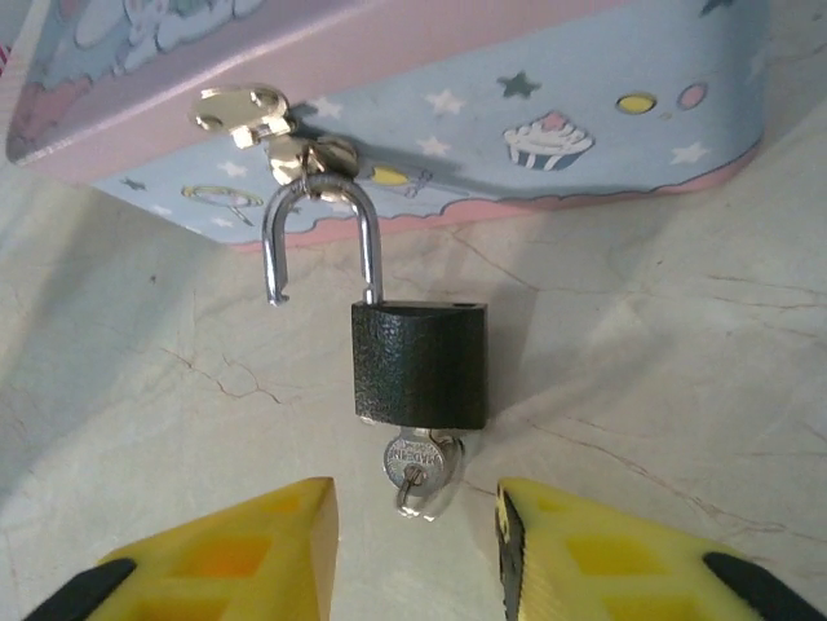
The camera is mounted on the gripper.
### Which half of the photo would a careless crop have to discard to lose the part of the tin at pixel x=543, y=117, right or left? Answer in JSON.
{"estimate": "right"}

### In a left-to-right scan of the image, is the tin at pixel x=543, y=117 met before or after the midpoint? Answer in JSON.
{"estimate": "after"}

### If the image is revealed gradually from the bottom up, which of the key at pixel x=420, y=463 or the padlock at pixel x=420, y=365 appears first? Answer in JSON.
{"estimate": "the key"}

